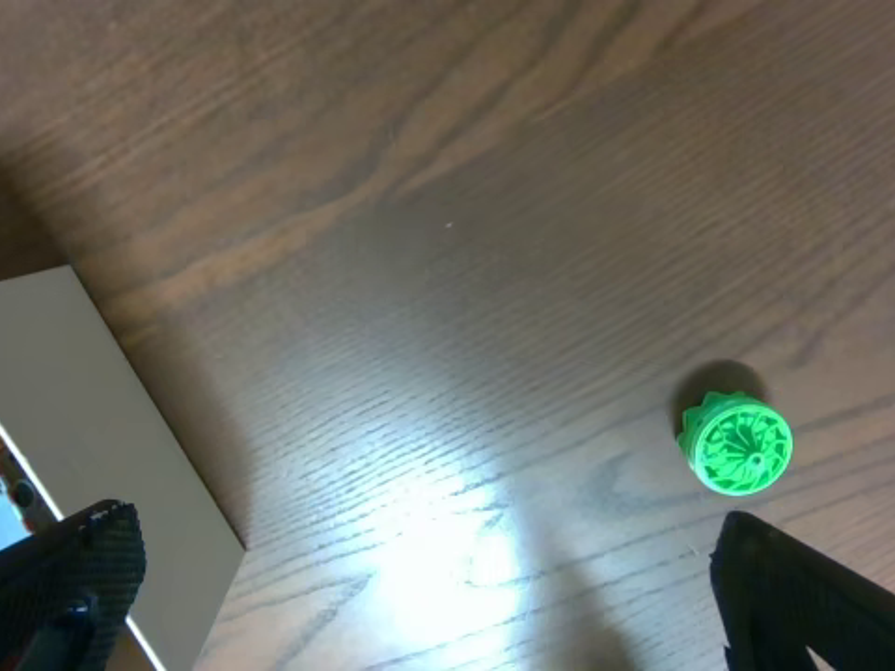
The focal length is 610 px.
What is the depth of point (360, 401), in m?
0.33
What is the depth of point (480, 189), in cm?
30.4
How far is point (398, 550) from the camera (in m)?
0.35
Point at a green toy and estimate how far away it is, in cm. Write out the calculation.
Position in the image: (733, 438)
Edges: (699, 406), (773, 480)
Apparent span = √((773 − 699)² + (480 − 406)²) = 105 px
Actual span ≈ 5.3 cm
Distance from the camera = focal length × actual span / apparent span = 610 × 5.3 / 105 = 30.8 cm
